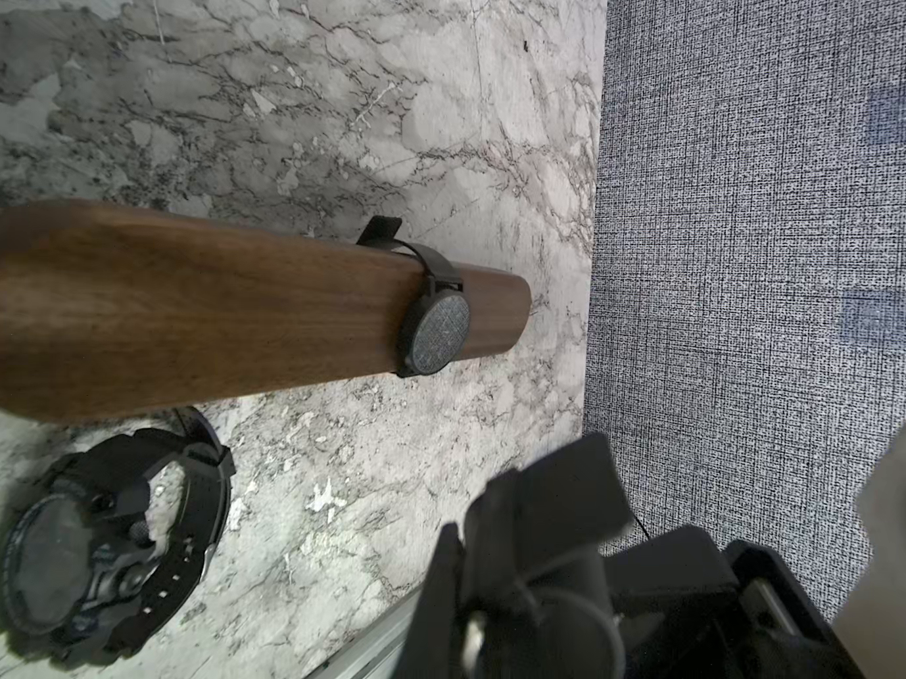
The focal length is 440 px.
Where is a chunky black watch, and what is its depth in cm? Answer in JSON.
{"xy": [91, 591], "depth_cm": 12.9}
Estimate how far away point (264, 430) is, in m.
0.225
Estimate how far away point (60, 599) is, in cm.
13.3
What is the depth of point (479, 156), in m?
0.377
